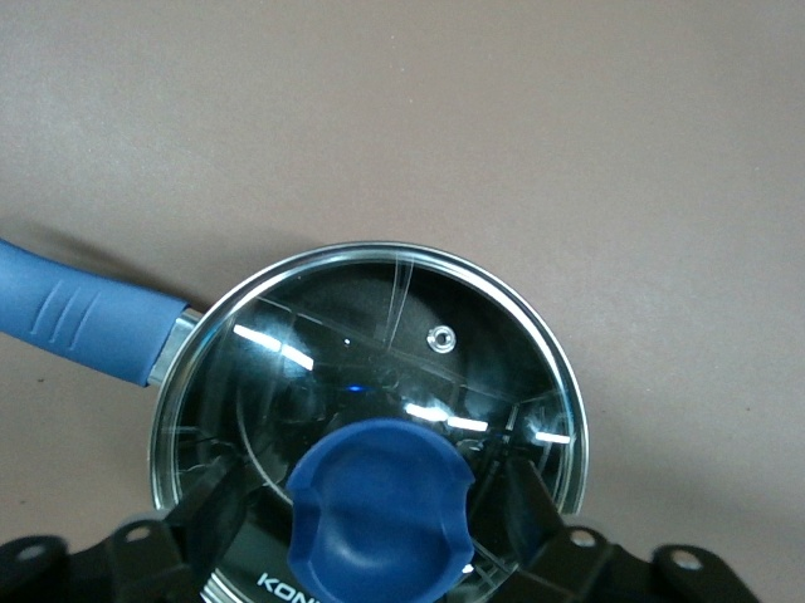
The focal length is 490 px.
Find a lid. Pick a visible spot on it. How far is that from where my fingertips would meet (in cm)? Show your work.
Where the fingertips would meet: at (375, 491), depth ≈ 16.4 cm
Lid: at (345, 336), depth ≈ 20.7 cm
Ahead = object depth - fingertip depth = 20.7 - 16.4 = 4.3 cm
Right of the fingertips ≈ -1.6 cm
Down from the fingertips ≈ -5.0 cm
Straight-line distance = sqrt(ahead^2 + right^2 + down^2) = sqrt(4.3^2 + (-1.6)^2 + (-5.0)^2) = 6.8 cm
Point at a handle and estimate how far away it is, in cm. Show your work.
Position in the image: (110, 325)
Edges: (65, 357), (93, 274)
Size in pixels = sqrt((93 - 65)^2 + (357 - 274)^2) = 88 px
Physical size ≈ 3.3 cm
Distance = focal length * physical size / size in pixels = 490 * 3.3 / 88 = 18.4 cm
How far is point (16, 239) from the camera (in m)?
0.254
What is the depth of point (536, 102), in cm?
27.5
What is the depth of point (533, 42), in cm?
27.3
